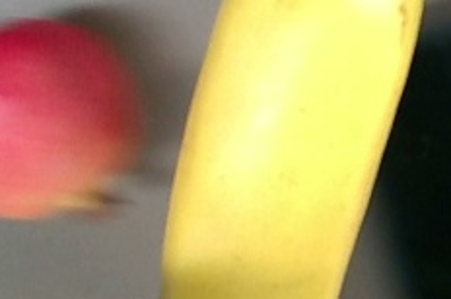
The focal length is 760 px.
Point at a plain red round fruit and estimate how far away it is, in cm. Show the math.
Position in the image: (30, 121)
Opposite edges: (20, 20), (42, 218)
Size in pixels = sqrt((42 - 20)^2 + (218 - 20)^2) = 199 px
Physical size ≈ 7.6 cm
Distance = focal length * physical size / size in pixels = 760 * 7.6 / 199 = 29.0 cm
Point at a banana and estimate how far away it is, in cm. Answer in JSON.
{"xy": [292, 197], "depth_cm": 12.6}
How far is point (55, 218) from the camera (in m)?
0.354
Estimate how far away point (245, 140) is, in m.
0.125
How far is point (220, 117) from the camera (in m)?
0.128
